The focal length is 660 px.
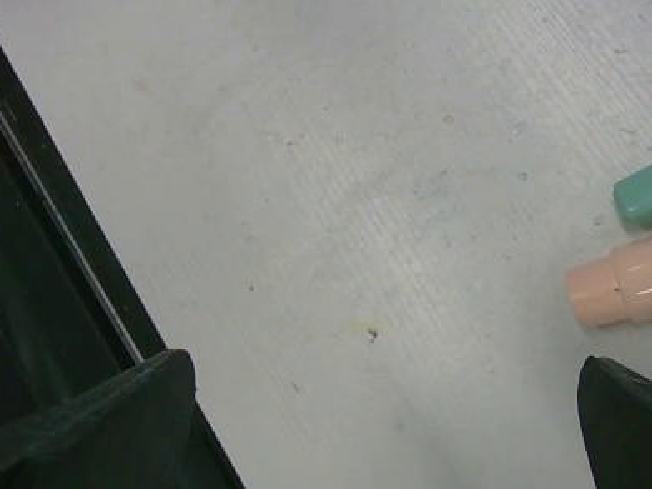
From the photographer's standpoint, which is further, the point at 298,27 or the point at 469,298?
the point at 298,27

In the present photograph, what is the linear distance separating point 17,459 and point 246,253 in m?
0.26

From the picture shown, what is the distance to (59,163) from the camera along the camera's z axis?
1.317ft

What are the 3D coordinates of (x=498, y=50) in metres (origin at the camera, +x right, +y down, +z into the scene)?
(0.076, -0.086, 0.289)

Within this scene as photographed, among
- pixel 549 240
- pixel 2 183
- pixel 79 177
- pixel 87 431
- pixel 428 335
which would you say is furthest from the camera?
pixel 2 183

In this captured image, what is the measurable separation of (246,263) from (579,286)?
168 millimetres

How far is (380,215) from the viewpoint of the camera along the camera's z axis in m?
0.31

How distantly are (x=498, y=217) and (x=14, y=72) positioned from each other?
30.5 cm

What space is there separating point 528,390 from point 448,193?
9.5 centimetres

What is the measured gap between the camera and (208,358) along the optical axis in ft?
1.15

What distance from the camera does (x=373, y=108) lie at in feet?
1.03

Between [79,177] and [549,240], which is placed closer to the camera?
[549,240]

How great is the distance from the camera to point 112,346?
0.38 metres

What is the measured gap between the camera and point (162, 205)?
0.36 m

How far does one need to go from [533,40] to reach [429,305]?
12.5 cm

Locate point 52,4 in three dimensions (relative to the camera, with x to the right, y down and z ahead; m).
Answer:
(-0.155, -0.137, 0.400)

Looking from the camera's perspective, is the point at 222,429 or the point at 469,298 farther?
the point at 222,429

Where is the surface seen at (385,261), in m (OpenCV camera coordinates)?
(0.028, 0.008, 0.309)

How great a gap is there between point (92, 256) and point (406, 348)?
0.20 meters

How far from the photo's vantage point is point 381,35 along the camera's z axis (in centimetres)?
31.2

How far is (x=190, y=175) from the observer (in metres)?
0.36

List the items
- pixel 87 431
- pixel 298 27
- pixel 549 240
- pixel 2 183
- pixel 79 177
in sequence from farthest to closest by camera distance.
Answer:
pixel 2 183, pixel 79 177, pixel 298 27, pixel 549 240, pixel 87 431

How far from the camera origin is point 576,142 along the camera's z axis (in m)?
0.27
